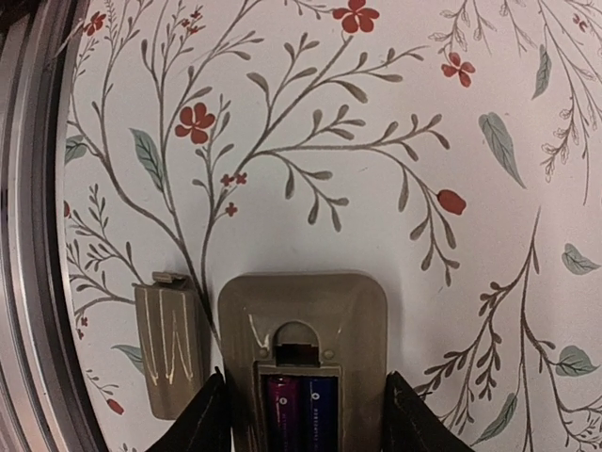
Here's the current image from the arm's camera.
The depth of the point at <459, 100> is 10.5 cm.
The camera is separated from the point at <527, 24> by 10.6 cm.
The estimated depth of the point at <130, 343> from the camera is 10.6 cm.
